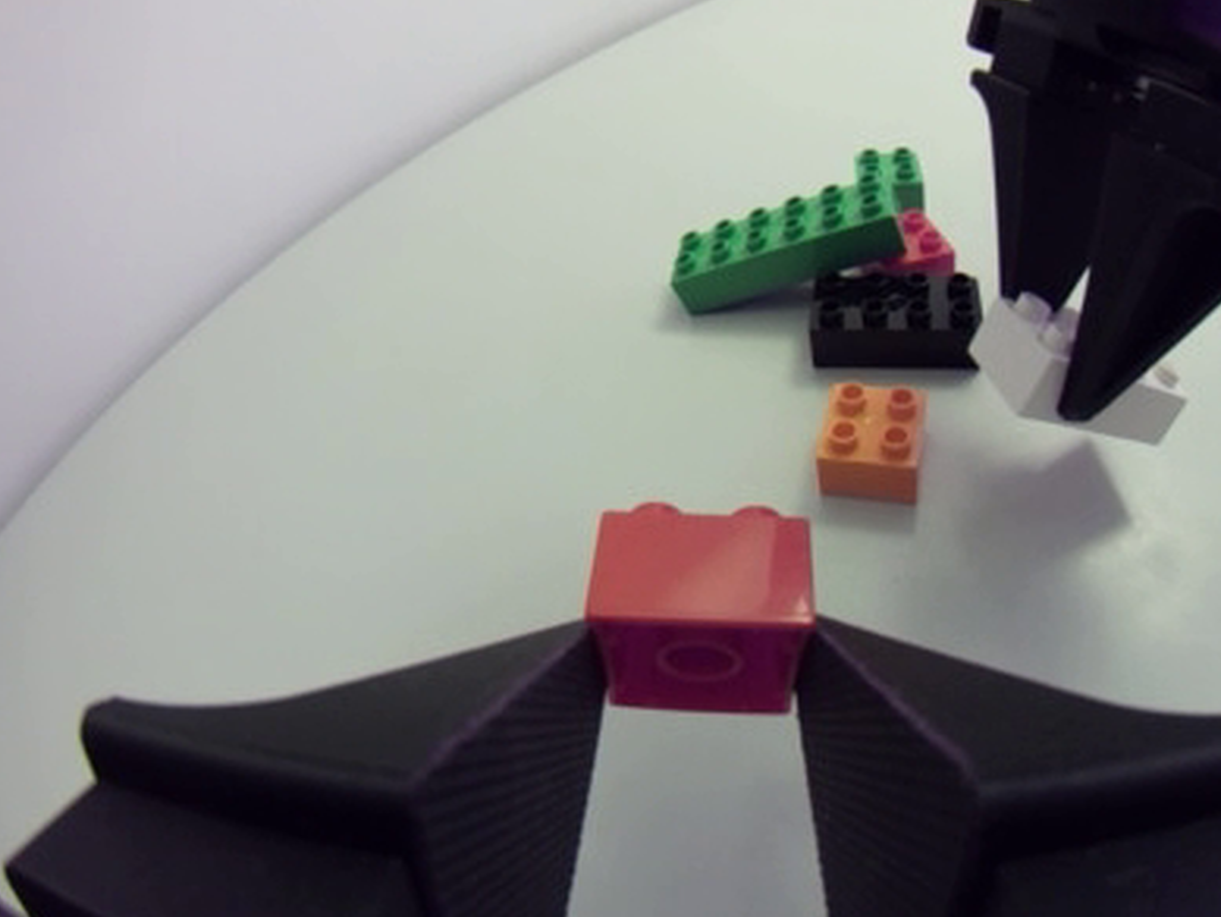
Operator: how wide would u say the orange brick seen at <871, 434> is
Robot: About 3.0 cm.
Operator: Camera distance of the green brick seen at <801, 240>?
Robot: About 26.1 cm.
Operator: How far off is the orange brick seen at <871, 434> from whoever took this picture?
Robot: About 21.3 cm.
